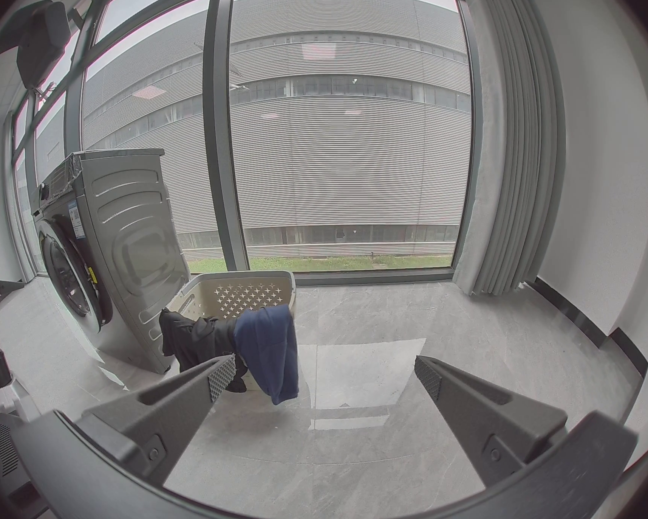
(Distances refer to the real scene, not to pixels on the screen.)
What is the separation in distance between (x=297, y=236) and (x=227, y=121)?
0.771 m

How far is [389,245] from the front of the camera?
1.214 meters

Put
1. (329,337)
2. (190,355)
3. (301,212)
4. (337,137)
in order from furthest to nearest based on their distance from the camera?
(301,212) → (337,137) → (329,337) → (190,355)

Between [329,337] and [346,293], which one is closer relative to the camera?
[329,337]

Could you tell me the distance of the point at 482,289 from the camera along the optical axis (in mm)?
1037

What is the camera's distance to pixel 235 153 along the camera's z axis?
0.951 meters

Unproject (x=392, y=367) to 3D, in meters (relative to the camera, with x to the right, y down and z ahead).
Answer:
(0.260, 0.410, 0.673)

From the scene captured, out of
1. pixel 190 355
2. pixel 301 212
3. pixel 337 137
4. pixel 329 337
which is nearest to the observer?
pixel 190 355

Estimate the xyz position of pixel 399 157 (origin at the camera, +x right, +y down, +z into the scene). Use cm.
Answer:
(42.6, -57.0, 98.6)

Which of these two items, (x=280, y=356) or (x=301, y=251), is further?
(x=301, y=251)

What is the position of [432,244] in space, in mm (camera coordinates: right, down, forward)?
(721, -101, 1216)

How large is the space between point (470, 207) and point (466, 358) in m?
0.905

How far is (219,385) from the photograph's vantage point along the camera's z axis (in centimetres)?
8.6

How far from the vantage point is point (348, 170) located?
40.00 inches

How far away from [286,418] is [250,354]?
0.279 m

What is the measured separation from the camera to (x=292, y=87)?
0.811 m

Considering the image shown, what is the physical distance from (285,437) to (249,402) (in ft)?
0.559

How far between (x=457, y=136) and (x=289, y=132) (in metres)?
0.981

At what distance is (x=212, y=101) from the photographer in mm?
693

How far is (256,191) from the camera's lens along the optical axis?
104.9 cm

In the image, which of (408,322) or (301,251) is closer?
(408,322)

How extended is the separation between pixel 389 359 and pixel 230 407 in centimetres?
60.7

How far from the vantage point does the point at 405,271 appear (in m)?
1.263
